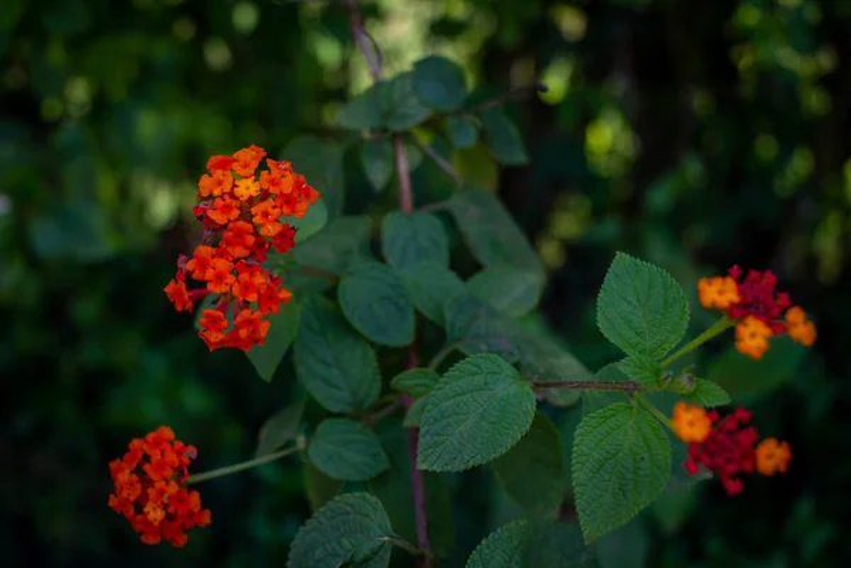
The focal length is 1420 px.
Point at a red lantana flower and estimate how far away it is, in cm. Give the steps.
Pixel: (158, 489)
Edge pixels: (145, 436), (175, 545)
Apparent span = √((175 - 145)² + (545 - 436)²) = 113 px
Actual span ≈ 3.1 cm
Depth = focal length × actual span / apparent span = 1420 × 3.1 / 113 = 39.0 cm
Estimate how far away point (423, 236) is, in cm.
45.5
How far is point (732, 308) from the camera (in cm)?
37.7
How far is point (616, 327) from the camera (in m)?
0.374
